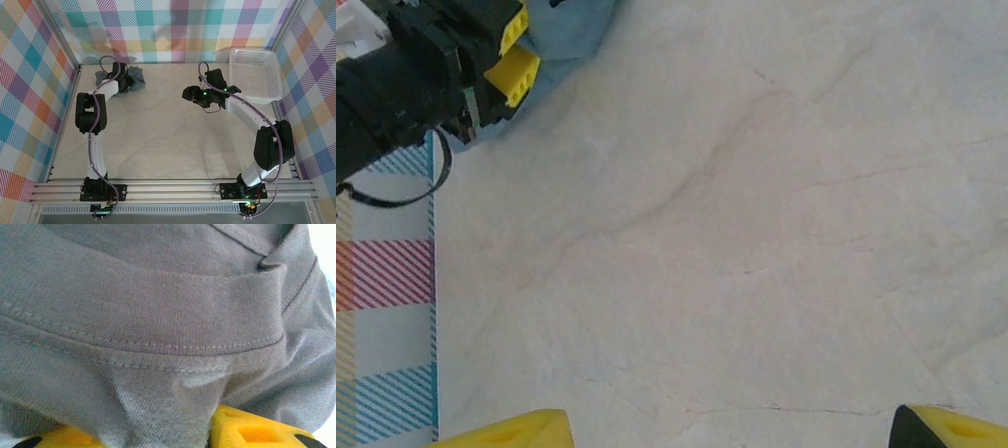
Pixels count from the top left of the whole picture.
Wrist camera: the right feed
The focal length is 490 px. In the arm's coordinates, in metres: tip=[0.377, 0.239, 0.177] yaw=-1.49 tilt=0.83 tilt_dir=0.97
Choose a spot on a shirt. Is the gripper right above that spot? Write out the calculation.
Shirt: pixel (572, 2)
Where the gripper would land: (968, 333)
Error right in the picture ≈ -0.241 m
Error up in the picture ≈ 0.214 m
Picture right, in the arm's axes = (cos(yaw), sin(yaw)) = (cos(-1.49), sin(-1.49)) = (0.081, -0.997)
Picture up, in the arm's axes = (-sin(yaw), cos(yaw)) = (0.997, 0.081)
Move = error right × picture right + error up × picture up = -0.241 × (0.081, -0.997) + 0.214 × (0.997, 0.081) = (0.194, 0.258) m
New position = tip + move = (0.377, 0.239) + (0.194, 0.258) = (0.571, 0.497) m
Length of the move = √(0.194² + 0.258²) = 0.323 m
Lined up (within 0.02 m)? 0.323 ≥ 0.02, so no
